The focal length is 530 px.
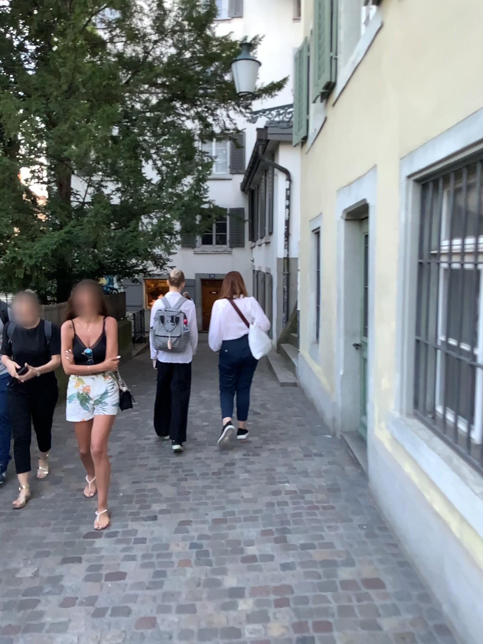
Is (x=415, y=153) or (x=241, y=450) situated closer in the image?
(x=415, y=153)

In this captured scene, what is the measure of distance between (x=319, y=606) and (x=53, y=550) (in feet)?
5.28

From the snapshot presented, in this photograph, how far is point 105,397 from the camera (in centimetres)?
356

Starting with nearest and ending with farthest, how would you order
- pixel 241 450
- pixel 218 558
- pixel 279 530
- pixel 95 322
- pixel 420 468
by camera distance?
1. pixel 420 468
2. pixel 218 558
3. pixel 279 530
4. pixel 95 322
5. pixel 241 450

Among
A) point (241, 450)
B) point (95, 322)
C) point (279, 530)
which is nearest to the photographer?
point (279, 530)

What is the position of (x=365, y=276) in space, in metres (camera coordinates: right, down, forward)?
(1.10, -0.34, 4.72)

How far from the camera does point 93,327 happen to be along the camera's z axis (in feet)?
11.6

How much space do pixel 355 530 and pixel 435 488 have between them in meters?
0.89

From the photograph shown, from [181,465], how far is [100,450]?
112 cm

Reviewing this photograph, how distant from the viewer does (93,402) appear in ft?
11.6

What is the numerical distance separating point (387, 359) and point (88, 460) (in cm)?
205

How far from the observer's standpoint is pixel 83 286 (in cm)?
363

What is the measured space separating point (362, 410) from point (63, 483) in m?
2.69

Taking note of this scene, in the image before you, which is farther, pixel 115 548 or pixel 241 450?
pixel 241 450

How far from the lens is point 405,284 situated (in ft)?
10.2

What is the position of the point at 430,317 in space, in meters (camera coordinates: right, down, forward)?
(1.09, 0.01, 3.05)

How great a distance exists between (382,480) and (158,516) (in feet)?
4.88

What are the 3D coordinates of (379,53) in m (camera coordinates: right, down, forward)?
(0.89, -1.67, 3.40)

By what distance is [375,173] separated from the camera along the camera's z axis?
3529mm

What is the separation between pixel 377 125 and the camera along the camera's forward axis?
3.48 metres

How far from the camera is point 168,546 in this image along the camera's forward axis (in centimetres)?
312

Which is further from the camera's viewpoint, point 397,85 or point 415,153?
point 397,85

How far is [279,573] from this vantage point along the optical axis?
9.03 feet
